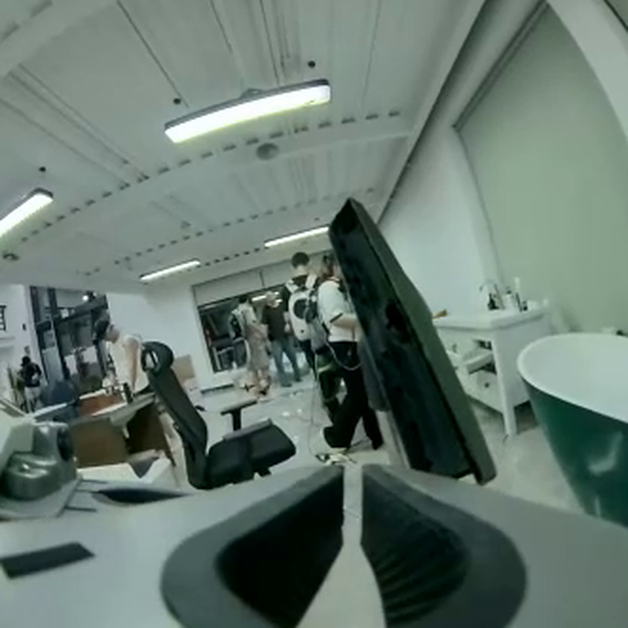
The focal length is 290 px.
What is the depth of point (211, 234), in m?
4.09
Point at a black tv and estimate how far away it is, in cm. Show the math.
Position in the image: (405, 340)
Edges: (363, 364), (435, 333)
Size in the image = sqrt((435 - 363)**2 + (364 - 333)**2) = 78 px
Physical size ~ 5.9 cm
Depth = focal length * physical size / size in the image = 290 * 5.9 / 78 = 21.9 cm
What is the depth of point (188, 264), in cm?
400.3
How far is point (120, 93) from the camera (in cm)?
133.8
